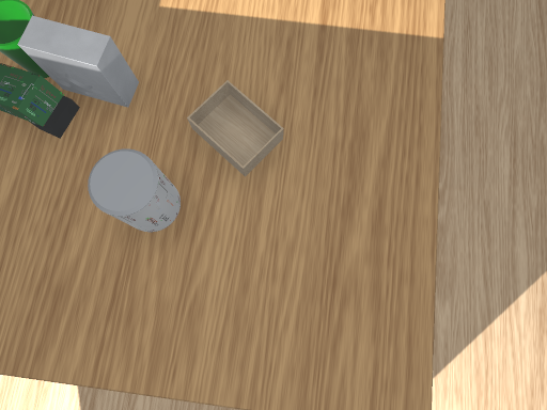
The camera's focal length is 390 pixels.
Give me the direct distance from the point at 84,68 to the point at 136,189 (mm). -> Around 179 millimeters
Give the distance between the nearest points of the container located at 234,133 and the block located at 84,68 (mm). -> Around 97 millimeters
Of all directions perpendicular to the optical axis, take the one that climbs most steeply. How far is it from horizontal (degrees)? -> Around 13°
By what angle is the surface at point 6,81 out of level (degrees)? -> Around 16°
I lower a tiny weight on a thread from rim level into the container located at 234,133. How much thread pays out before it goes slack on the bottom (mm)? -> Around 32 millimeters
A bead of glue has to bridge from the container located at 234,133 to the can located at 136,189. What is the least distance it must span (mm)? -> Around 74 millimeters
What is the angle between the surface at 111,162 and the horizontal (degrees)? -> Around 0°
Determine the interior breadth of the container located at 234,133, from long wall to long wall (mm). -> Around 70 millimeters
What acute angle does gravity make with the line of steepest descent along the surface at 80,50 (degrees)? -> Around 90°
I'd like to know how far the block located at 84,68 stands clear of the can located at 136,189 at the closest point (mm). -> Around 111 millimeters
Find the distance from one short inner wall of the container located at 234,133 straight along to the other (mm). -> Around 98 millimeters
